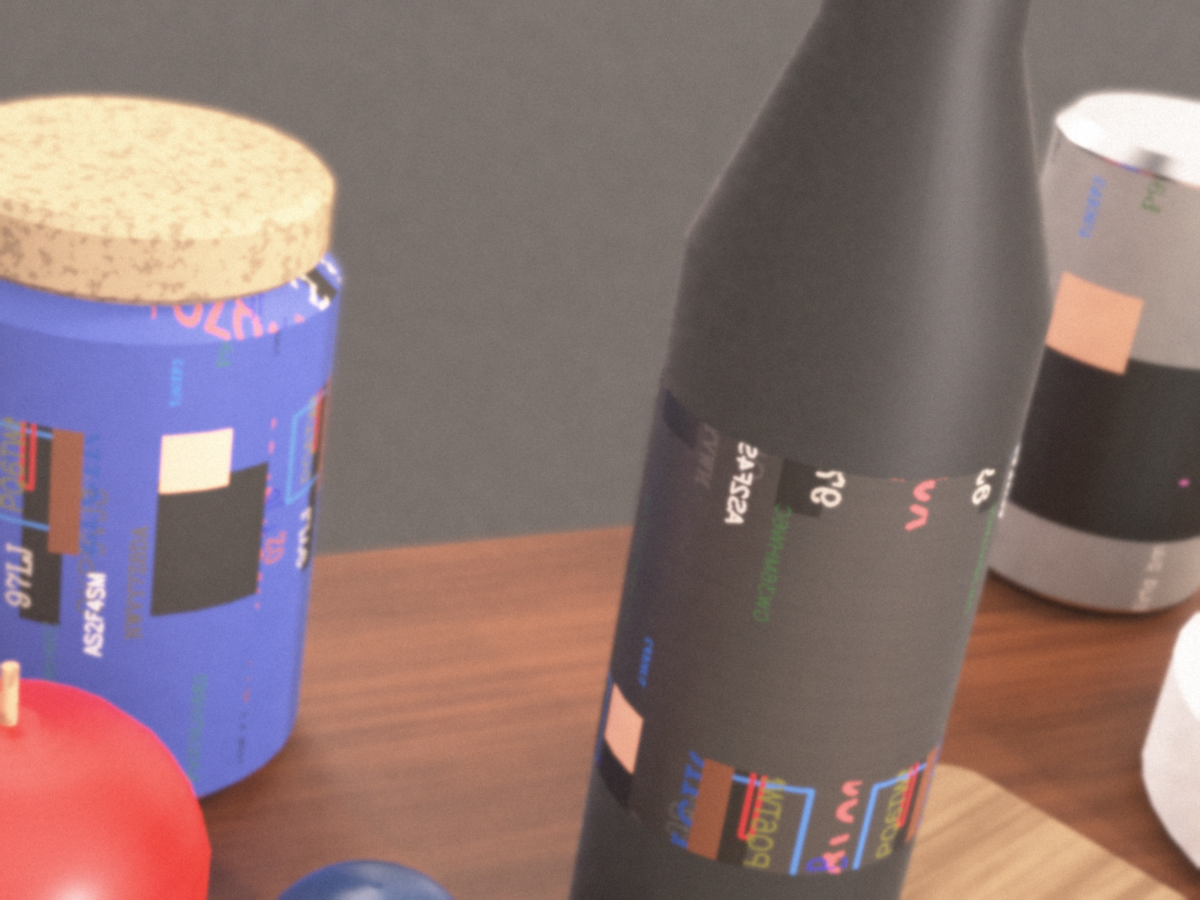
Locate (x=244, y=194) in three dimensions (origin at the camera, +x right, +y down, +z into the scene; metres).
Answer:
(-0.063, -0.045, 0.368)

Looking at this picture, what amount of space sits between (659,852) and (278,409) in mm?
104

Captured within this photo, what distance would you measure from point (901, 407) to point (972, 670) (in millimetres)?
204

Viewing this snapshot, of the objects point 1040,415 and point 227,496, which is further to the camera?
point 1040,415

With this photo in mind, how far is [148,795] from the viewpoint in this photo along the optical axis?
32.4 cm

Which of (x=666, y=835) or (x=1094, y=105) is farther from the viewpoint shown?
(x=1094, y=105)

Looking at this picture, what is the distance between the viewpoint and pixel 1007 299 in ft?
1.03

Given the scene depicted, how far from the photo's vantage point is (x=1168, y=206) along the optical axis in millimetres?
486

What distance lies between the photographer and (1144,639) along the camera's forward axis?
52.9 centimetres

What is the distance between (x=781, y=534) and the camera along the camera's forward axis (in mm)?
323

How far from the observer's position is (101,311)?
353 mm

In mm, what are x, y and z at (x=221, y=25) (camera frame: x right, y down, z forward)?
(-585, -656, 3210)

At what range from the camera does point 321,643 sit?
469mm

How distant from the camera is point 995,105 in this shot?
12.08 inches

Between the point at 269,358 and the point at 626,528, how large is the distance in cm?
18.9

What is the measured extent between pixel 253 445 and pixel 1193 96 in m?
3.60

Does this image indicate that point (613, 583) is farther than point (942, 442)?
Yes
